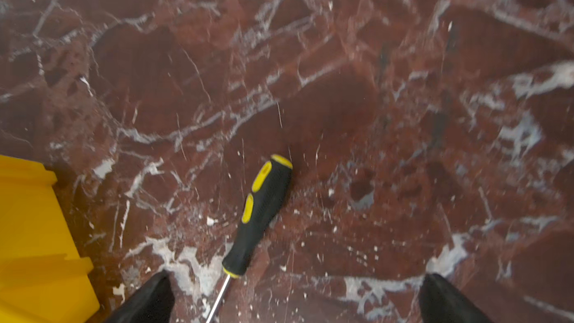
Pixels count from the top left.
Input: If every pixel's x were replaced by width minus x, which side would the bin near (2, 299) land on, left or right?
Output: Right
Input: Is the bin near (2, 299)'s pixel x-coordinate less than half the image width?
Output: Yes
